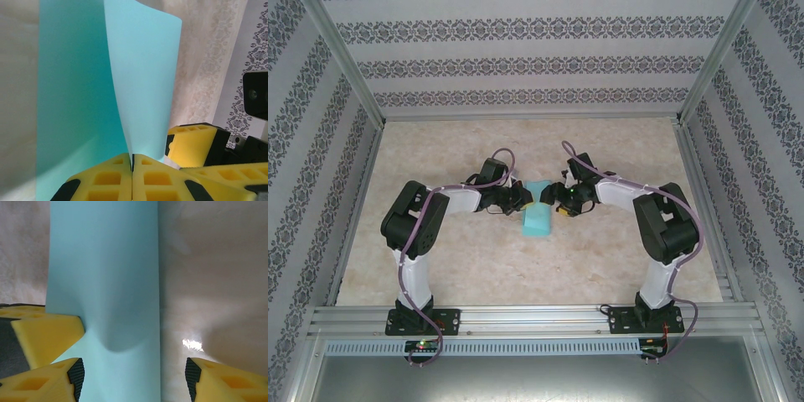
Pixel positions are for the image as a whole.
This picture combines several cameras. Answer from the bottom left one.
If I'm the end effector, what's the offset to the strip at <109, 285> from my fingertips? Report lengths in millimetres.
That's 16 mm left, 37 mm up and 33 mm forward.
